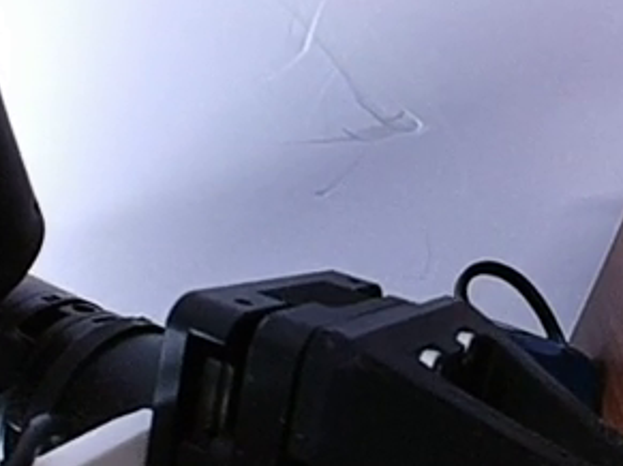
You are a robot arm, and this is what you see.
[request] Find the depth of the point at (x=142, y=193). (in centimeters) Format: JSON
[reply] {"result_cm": 50}
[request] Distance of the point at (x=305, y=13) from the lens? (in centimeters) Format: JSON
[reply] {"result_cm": 44}
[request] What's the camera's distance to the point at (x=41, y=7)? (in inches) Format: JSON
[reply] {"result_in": 18}
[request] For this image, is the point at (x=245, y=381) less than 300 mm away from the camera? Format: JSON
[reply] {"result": true}
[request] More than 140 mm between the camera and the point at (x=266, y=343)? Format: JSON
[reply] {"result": false}
